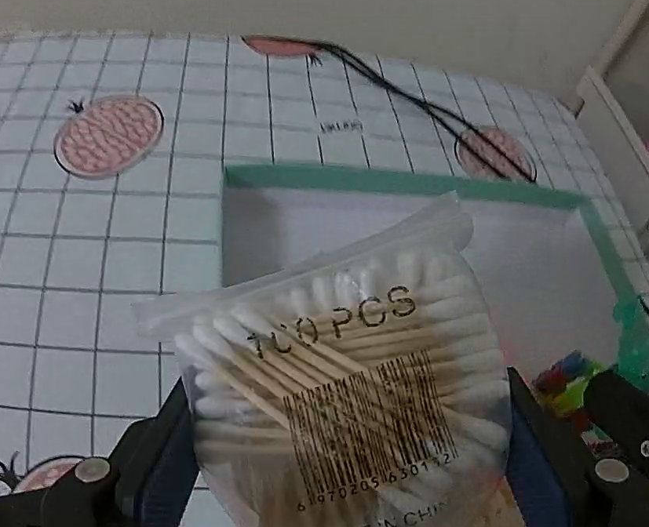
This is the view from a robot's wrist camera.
[request] Hey, which is nearer the camera, the spot at x=311, y=18 or the cotton-swab bag near x=350, y=387?
[reply] The closer one is the cotton-swab bag near x=350, y=387.
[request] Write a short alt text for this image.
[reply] Gripper holding a bag of cotton swabs
[request] Give me the range from the camera to the spot at x=337, y=198. (in cm)
[reply] Roughly 25.8 cm.
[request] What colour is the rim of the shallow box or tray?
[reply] Pale green
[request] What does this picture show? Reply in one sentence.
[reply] A gripper holds a clear plastic bag of cotton swabs over a shallow green-rimmed box on a white grid-patterned cloth decorated with round pink fruit.
